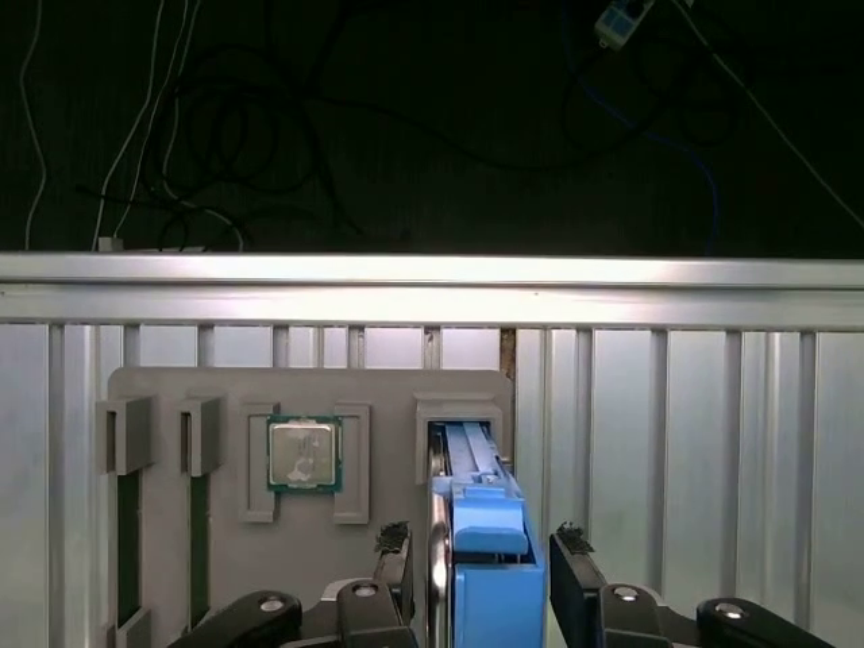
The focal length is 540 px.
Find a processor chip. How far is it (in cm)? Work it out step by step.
Pixel: (304, 459)
Opposite edges: (304, 417), (304, 490)
Span in pixels = 490 − 417 = 73 px
Real span ≈ 3.6 cm
Depth = focal length × real span ÷ span in pixels = 540 × 3.6 ÷ 73 = 26.6 cm
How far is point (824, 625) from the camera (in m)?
0.28
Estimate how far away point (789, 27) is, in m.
1.09
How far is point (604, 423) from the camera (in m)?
0.28
